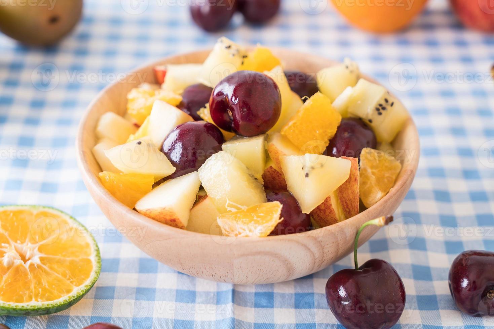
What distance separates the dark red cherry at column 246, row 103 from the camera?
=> Approx. 11.3 in
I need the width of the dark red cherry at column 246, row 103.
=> Approx. 1.1 in
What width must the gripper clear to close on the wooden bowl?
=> Approx. 4.4 in
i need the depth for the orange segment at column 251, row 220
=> Approx. 10.7 in
